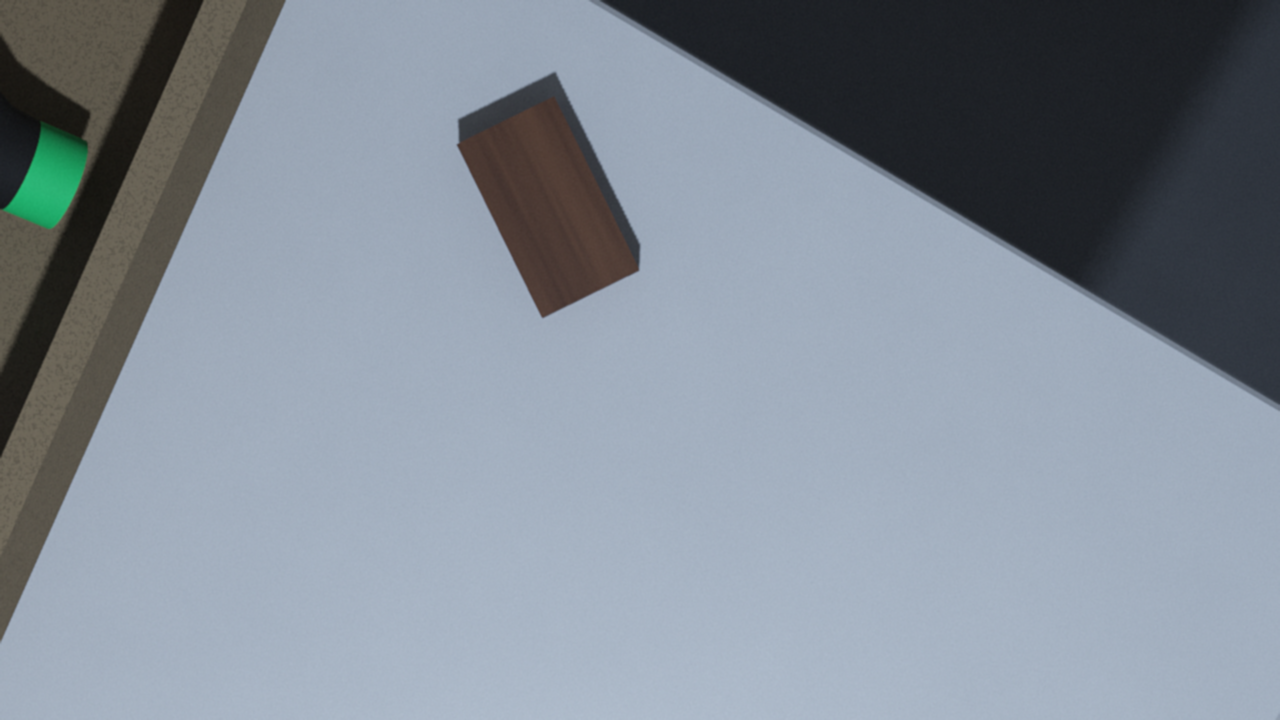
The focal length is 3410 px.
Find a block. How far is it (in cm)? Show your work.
Location: (548, 207)
Opposite edges: (505, 120), (590, 294)
Span in pixels = sqrt((590 - 505)^2 + (294 - 120)^2) = 194 px
Physical span ≈ 6.0 cm
Distance = focal length * physical span / span in pixels = 3410 * 6.0 / 194 = 105.5 cm
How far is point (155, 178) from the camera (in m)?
1.005
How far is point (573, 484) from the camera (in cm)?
108.0
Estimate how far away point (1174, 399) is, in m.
1.080
